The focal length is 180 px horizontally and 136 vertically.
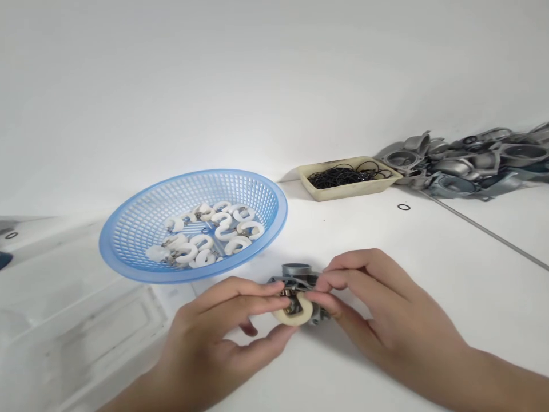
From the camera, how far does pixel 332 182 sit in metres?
0.412

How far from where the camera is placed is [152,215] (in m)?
0.321

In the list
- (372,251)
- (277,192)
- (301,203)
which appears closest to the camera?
(372,251)

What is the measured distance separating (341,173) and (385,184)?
0.282 feet

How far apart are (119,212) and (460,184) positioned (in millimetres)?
625

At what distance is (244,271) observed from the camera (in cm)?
27.2

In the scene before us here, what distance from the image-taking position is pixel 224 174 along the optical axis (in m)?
0.358

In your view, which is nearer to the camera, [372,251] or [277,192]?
[372,251]

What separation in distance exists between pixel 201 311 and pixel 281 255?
0.549 ft

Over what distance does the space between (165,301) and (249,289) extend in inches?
6.30

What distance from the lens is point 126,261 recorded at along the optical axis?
0.201 metres

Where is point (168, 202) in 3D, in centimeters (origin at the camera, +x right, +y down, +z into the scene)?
(-22.1, -1.0, 34.9)

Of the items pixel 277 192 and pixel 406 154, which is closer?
pixel 277 192

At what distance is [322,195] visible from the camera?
37.4 cm

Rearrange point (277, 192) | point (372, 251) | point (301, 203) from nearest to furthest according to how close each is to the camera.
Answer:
point (372, 251) < point (277, 192) < point (301, 203)

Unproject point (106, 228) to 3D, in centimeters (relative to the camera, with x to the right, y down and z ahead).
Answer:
(-24.7, 4.3, 23.4)

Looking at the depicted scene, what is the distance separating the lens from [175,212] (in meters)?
0.369

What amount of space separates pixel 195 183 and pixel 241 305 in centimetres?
30.8

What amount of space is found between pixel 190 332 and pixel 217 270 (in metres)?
0.067

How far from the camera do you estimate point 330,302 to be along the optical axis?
0.174 metres

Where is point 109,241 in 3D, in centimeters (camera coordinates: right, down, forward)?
(-22.6, 6.4, 21.8)

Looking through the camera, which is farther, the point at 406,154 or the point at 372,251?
the point at 406,154

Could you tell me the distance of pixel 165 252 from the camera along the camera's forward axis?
0.937 ft
